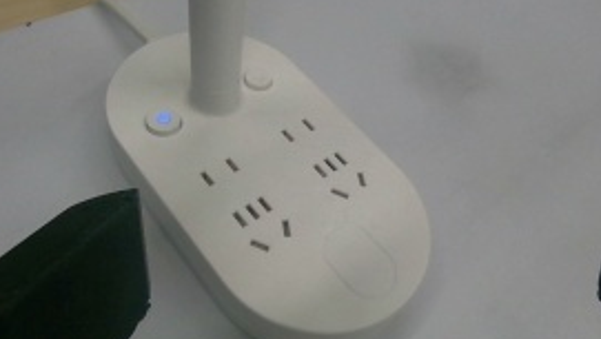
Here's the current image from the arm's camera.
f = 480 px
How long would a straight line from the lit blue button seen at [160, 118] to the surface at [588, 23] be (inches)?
13.9 inches
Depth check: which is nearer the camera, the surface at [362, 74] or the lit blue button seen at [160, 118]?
the lit blue button seen at [160, 118]
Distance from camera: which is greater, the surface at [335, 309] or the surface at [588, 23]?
the surface at [588, 23]
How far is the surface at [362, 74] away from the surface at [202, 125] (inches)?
4.9 inches
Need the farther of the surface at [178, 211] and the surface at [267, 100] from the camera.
the surface at [267, 100]
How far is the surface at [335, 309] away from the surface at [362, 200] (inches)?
2.0 inches
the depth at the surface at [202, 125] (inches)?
8.7 inches
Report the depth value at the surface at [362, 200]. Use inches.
8.4 inches
